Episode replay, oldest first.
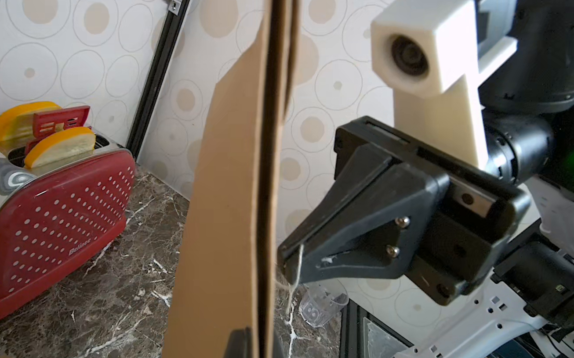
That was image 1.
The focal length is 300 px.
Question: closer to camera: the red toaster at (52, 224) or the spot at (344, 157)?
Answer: The spot at (344, 157) is closer to the camera.

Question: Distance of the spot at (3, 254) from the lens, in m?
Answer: The camera is 0.309 m from the spot at (3, 254).

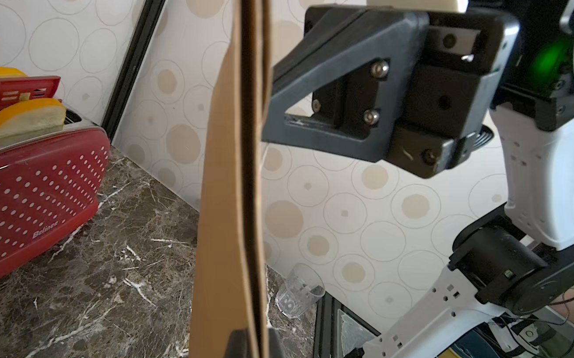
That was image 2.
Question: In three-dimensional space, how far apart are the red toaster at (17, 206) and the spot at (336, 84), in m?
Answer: That's roughly 0.401 m.

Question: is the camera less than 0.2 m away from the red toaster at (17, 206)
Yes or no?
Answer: no

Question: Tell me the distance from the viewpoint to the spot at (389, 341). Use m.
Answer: 0.467 m.

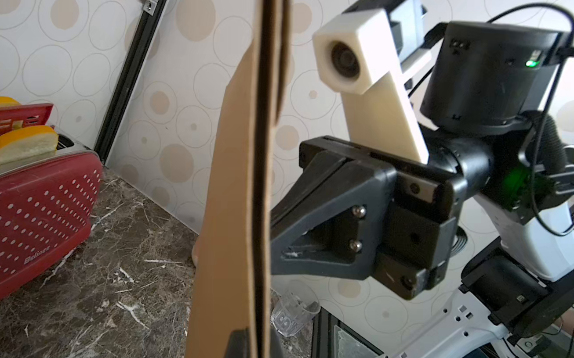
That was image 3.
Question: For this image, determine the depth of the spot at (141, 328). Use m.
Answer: About 0.468 m.

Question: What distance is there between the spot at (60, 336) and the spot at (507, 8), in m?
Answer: Looks like 0.932 m.

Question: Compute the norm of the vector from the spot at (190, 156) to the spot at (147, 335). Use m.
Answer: It's about 0.436 m.

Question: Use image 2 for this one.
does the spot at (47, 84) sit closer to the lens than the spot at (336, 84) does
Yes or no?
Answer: no

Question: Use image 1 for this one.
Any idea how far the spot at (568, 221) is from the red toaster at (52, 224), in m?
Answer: ~0.557 m

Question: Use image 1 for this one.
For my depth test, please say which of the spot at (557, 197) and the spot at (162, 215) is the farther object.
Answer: It would be the spot at (162, 215).

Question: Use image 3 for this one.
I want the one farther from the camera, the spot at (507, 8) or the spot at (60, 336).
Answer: Looks like the spot at (507, 8).

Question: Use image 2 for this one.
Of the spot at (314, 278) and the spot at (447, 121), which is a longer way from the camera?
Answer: The spot at (314, 278) is the farther one.

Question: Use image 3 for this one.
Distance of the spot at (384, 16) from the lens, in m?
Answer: Roughly 0.136 m from the viewpoint.

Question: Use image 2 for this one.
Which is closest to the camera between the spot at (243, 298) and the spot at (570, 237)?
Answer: The spot at (243, 298), it seems.

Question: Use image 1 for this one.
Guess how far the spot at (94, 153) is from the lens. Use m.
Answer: 0.410 m from the camera.

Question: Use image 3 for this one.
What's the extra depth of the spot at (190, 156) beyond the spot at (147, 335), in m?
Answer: Around 0.315 m, I think.

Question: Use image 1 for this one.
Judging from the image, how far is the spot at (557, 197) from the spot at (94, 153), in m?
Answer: Looks like 0.519 m.

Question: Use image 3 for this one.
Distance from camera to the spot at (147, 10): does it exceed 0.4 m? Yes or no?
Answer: yes

